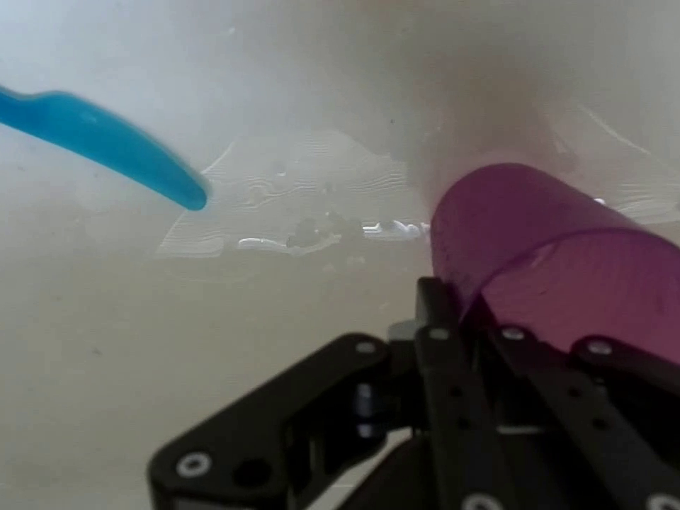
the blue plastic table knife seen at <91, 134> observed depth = 8.6 inches
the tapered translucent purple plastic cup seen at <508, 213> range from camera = 6.2 inches
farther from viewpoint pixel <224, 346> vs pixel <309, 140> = Pixel <224, 346>
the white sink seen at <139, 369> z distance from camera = 11.1 inches
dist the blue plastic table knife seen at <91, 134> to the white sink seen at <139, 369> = 5.1 inches
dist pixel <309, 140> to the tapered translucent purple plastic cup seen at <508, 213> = 3.7 inches
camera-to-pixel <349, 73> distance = 8.0 inches
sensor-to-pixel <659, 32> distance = 7.4 inches
